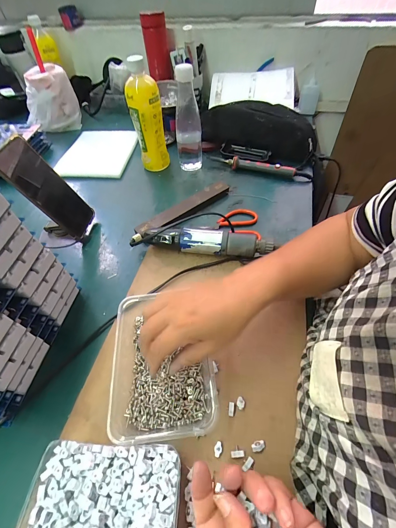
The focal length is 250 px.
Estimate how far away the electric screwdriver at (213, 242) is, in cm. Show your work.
Edges: (136, 234), (278, 248)
Real span parallel to the image plane ≈ 23.7 cm
Span in the image = √((278 - 136)² + (248 - 234)²) = 143 px
Distance = focal length × real span / span in the image = 250 × 23.7 / 143 = 41.4 cm
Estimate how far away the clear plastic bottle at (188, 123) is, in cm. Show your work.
Edges: (186, 63), (189, 171)
Real span parallel to the image plane ≈ 22.6 cm
Span in the image = √((189 - 186)² + (171 - 63)²) = 108 px
Distance = focal length × real span / span in the image = 250 × 22.6 / 108 = 52.3 cm
